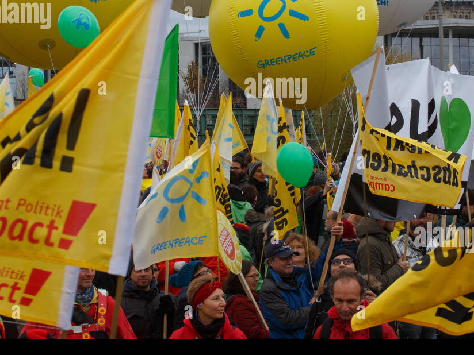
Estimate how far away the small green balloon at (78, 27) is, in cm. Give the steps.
Opposite edges: (78, 5), (78, 48)
Real size ~ 28.7 cm
Size in pixels = 48 - 5 = 43 px
Focal length ~ 780 px
Depth = focal length * real size / size in pixels = 780 * 28.7 / 43 = 520.6 cm
